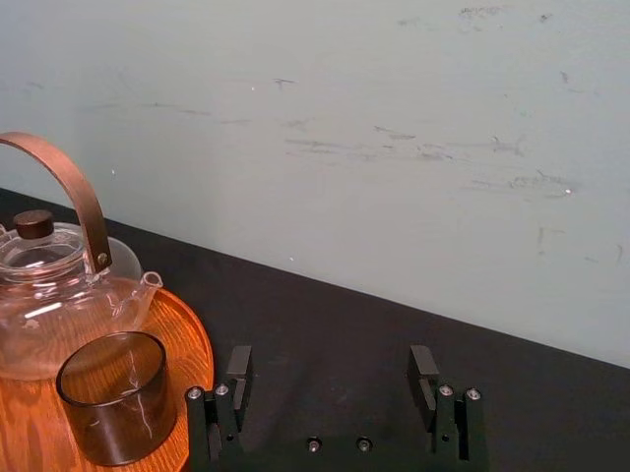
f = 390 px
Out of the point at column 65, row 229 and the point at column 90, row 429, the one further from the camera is the point at column 65, row 229.
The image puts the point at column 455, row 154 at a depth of 355 mm.
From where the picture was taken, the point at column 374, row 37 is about 345 mm away.
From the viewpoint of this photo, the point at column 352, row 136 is 389 mm away.
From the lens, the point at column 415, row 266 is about 417 mm away.
